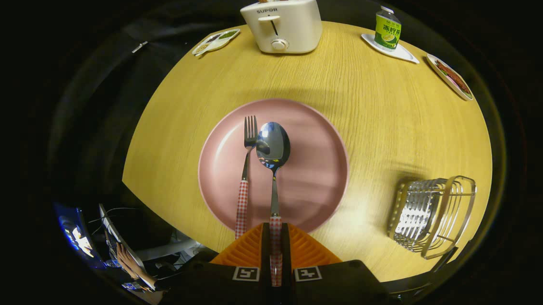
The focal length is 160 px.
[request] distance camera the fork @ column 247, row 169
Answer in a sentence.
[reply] I'd say 21.2 centimetres.
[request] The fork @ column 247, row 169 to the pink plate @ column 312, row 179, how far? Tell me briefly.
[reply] ~8.9 centimetres
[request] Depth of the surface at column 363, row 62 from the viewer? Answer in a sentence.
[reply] It's roughly 23.2 centimetres from the lens.
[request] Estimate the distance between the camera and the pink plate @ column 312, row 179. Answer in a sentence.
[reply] It's roughly 19.3 centimetres from the lens.
